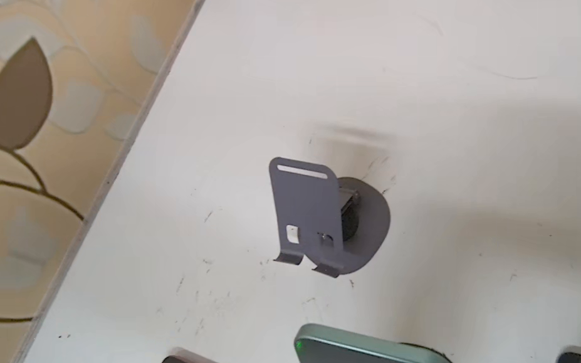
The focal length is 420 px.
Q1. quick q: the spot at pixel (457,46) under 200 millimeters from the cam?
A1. no

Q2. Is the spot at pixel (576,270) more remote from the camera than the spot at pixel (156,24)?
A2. no

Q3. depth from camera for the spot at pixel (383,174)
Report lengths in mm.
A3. I'd say 379 millimeters.

